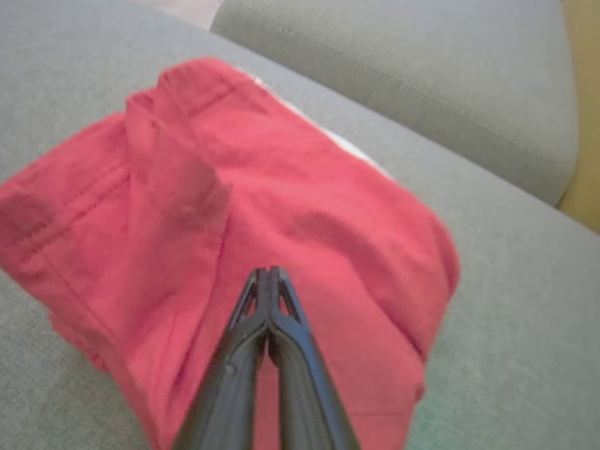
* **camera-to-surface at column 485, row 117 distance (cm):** 41.5
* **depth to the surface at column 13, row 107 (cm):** 21.3
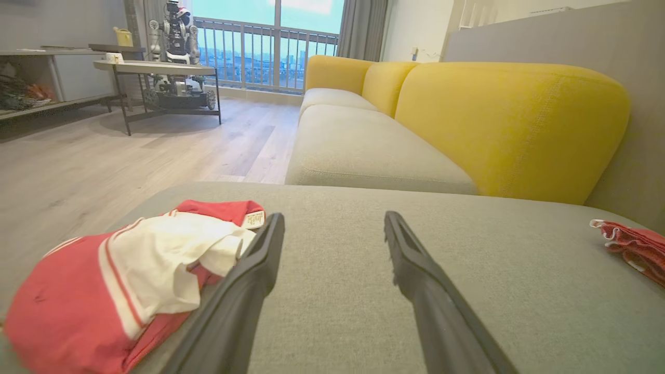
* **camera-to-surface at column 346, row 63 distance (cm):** 266.5
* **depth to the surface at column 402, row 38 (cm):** 255.1
